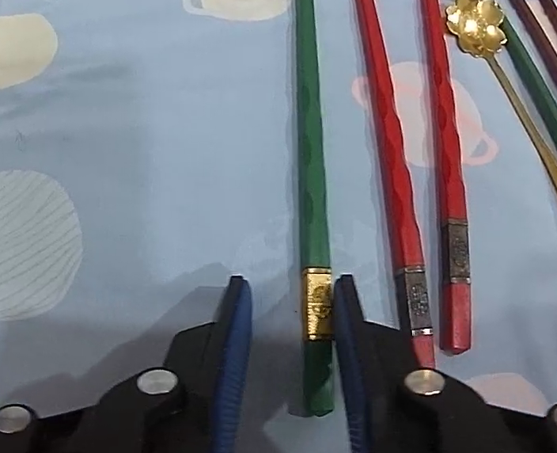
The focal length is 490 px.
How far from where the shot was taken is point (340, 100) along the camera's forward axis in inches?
6.12

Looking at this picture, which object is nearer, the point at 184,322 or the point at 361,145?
the point at 184,322

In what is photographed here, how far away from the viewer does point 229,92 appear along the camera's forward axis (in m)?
0.152

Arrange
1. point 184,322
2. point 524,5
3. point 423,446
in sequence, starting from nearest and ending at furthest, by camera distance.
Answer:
1. point 423,446
2. point 184,322
3. point 524,5

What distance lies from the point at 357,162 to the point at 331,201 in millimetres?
16

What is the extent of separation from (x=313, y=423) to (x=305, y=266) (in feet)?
0.144

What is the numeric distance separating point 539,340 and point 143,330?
11.9 cm

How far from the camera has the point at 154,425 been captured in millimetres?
74

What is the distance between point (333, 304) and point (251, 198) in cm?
4.1

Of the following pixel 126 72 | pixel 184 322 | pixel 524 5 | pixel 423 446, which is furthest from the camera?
pixel 524 5

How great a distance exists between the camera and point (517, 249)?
0.146 meters

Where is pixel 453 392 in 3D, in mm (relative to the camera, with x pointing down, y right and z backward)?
(29, 30, -77)

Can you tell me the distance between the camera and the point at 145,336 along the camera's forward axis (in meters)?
0.126

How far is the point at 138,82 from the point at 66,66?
0.028 metres

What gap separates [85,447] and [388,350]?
0.060 meters

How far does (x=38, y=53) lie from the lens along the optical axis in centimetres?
14.8

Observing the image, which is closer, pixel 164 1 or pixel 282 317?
pixel 282 317

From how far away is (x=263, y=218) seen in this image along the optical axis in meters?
0.140

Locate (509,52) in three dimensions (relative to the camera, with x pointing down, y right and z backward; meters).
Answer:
(-0.068, 0.094, -0.172)

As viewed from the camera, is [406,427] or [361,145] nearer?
[406,427]

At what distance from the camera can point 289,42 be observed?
16.1cm

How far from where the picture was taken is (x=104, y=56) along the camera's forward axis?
151mm

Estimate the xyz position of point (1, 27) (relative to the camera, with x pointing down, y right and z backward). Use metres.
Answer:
(-0.071, -0.105, -0.150)
